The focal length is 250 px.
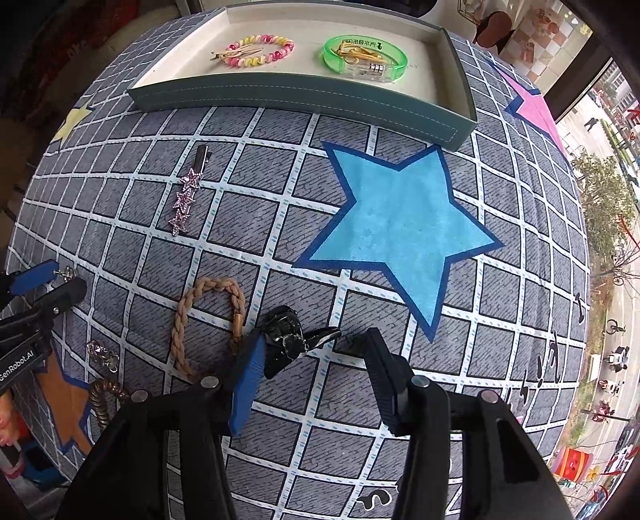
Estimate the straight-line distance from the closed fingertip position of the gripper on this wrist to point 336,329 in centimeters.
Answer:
1.4

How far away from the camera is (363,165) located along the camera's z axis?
14.4cm

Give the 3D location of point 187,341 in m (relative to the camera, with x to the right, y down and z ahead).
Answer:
(-0.073, 0.040, 0.125)

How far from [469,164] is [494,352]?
135 mm

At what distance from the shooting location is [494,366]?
120 mm

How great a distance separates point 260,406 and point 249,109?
20.4 centimetres

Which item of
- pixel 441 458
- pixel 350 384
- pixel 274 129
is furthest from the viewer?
pixel 274 129

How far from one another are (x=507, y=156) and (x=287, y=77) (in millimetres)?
189

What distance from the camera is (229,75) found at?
0.121 m

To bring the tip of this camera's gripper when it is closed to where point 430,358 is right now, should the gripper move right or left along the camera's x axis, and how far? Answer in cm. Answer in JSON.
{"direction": "right", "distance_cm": 6.6}

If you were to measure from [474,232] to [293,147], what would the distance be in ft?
0.434

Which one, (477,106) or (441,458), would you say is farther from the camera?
(477,106)

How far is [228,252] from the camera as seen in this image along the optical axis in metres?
0.134

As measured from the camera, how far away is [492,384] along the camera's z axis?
118 mm

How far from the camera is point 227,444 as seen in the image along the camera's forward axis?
11.4cm

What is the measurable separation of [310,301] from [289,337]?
0.98 inches

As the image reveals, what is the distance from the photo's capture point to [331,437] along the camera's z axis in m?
0.116

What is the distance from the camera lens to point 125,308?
0.128 meters

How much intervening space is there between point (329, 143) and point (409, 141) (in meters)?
0.059

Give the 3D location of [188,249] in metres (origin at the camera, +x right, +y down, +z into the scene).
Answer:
(-0.075, -0.014, 0.135)

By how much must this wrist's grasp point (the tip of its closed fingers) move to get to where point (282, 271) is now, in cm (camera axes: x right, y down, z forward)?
(-1.8, -3.7, 0.3)

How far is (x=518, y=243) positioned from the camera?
13.3 cm

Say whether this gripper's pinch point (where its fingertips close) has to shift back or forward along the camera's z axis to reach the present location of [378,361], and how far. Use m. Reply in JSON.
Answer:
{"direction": "back", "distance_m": 0.043}

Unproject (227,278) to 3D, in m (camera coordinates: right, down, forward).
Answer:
(-0.046, 0.003, 0.127)

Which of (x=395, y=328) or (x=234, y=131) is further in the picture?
(x=234, y=131)

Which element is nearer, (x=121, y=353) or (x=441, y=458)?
(x=441, y=458)

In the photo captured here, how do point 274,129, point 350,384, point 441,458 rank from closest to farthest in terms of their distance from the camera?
point 441,458 → point 350,384 → point 274,129
